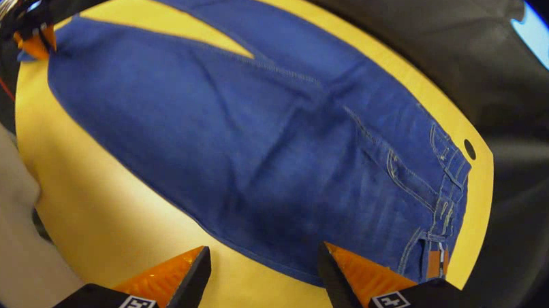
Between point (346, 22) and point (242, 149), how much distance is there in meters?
0.584

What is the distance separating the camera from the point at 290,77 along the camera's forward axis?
0.280m

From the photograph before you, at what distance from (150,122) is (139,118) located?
0.018 metres

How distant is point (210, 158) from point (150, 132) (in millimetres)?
75

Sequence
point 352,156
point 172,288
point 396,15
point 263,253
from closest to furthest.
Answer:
point 172,288 < point 263,253 < point 352,156 < point 396,15

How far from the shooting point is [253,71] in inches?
10.66

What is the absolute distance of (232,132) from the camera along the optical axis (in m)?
0.219

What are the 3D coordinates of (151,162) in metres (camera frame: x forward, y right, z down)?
(0.190, -0.120, 0.009)

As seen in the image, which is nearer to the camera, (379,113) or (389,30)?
(379,113)

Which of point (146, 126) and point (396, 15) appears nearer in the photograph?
point (146, 126)

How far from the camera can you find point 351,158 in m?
0.239

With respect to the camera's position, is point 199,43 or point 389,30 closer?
point 199,43

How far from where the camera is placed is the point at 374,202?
22.1cm

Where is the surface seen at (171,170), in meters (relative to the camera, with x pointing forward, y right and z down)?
(0.190, -0.097, 0.017)

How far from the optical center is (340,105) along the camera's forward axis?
0.276m

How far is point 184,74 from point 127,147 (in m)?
0.126

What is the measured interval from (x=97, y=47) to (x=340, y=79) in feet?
1.356

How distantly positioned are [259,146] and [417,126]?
274 mm

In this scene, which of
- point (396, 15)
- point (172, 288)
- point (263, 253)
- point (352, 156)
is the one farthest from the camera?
point (396, 15)

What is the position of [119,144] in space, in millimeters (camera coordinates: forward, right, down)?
(192, -166, -13)

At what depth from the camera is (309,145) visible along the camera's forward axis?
0.762 feet

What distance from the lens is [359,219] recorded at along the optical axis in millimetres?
210

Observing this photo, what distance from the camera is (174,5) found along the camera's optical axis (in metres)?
0.337
